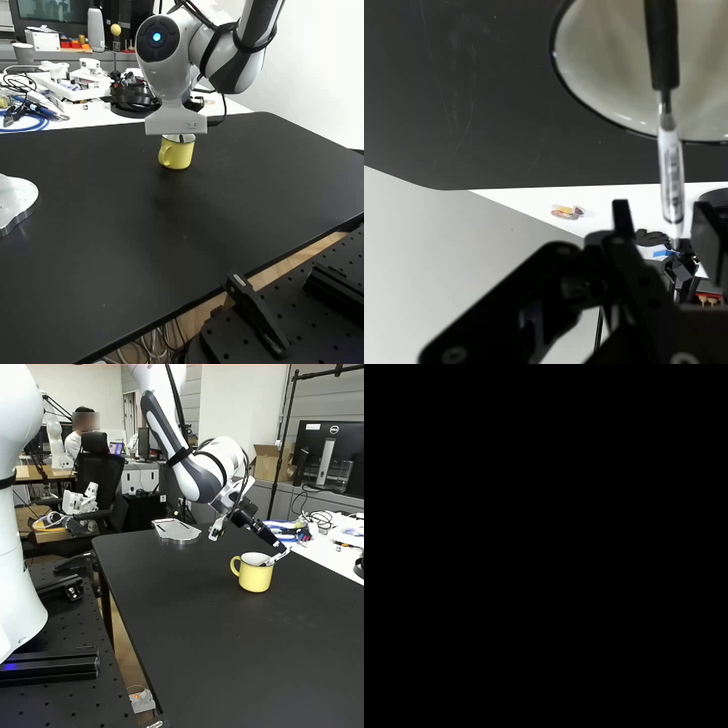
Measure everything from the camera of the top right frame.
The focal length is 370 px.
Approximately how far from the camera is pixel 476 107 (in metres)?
0.402

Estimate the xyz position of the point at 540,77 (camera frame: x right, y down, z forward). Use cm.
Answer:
(-0.4, -8.7, 31.3)

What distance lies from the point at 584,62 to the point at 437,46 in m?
0.202

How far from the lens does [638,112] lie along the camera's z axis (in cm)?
15.9

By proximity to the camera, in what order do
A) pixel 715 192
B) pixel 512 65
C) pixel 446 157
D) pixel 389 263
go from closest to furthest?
pixel 512 65 → pixel 715 192 → pixel 446 157 → pixel 389 263

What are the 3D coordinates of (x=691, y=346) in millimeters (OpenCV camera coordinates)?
(29, 32, 70)

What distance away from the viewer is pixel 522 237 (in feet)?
3.700

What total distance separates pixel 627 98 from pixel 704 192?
0.436 metres

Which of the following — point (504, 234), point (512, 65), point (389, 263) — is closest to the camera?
point (512, 65)

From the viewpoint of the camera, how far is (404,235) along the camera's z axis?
905mm

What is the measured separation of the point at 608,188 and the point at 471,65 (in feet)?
1.189

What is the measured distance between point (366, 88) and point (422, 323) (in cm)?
68.2

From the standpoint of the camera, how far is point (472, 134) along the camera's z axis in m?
0.483

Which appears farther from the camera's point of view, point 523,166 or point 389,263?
point 389,263

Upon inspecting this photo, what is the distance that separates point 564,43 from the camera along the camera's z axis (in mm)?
129

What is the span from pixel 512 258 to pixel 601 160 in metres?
0.708

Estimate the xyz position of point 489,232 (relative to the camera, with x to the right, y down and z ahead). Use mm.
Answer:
(-152, 139, 1051)

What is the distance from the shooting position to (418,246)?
92.2 cm

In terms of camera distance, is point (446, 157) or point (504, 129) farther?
point (446, 157)

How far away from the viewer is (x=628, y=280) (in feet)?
0.313

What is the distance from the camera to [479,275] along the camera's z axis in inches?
40.70

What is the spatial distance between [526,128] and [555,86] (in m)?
0.108
